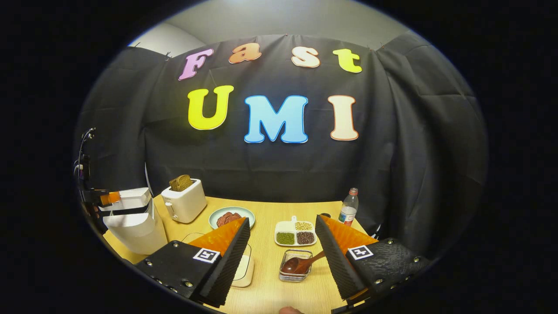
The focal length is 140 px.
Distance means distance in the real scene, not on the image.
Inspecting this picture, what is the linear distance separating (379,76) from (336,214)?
1.060 metres

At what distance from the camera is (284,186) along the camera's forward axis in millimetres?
772

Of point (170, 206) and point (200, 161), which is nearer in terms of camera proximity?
point (170, 206)

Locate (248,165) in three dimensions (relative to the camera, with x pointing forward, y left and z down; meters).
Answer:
(0.765, 0.175, 0.040)

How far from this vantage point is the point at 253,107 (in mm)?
720

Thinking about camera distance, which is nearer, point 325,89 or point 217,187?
point 325,89

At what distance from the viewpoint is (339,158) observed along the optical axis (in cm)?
73.4

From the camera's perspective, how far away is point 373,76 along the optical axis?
64.2 cm

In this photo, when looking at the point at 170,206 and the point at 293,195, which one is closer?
the point at 170,206

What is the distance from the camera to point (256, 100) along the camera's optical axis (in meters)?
0.715

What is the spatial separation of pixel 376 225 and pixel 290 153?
0.750 m

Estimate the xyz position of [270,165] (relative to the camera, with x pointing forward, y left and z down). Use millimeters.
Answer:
(761, 55, 39)

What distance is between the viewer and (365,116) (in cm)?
70.3

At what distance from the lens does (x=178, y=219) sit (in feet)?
1.446

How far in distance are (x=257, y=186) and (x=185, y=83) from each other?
0.942m

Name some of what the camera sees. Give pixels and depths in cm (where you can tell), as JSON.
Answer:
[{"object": "bottle", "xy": [348, 207], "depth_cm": 41.4}, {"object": "cooker", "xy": [132, 220]}, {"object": "wooden table", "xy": [266, 217], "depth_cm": 58.4}, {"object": "pale container", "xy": [243, 268]}, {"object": "wire chopstick holder", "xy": [296, 272]}]

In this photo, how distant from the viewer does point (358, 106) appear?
697 mm

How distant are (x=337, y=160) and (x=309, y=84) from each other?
0.531 m
